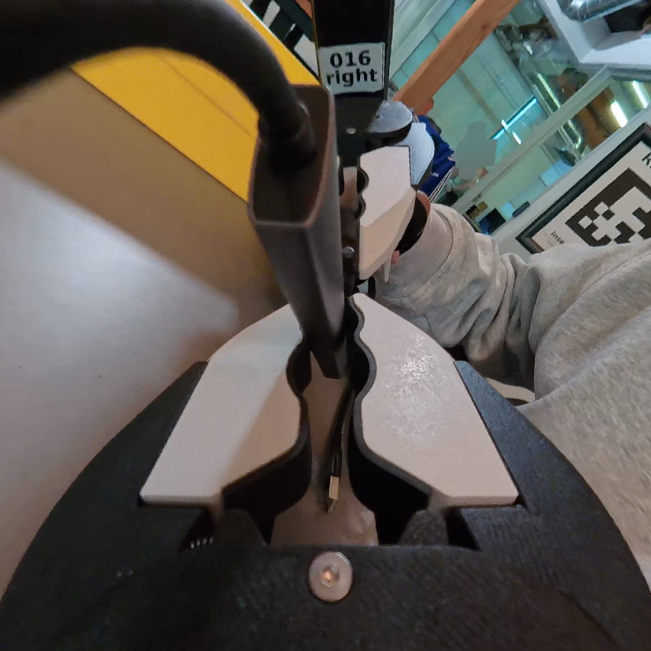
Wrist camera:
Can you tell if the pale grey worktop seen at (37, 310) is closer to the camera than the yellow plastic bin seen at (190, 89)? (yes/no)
yes

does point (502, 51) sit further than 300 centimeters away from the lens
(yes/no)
yes

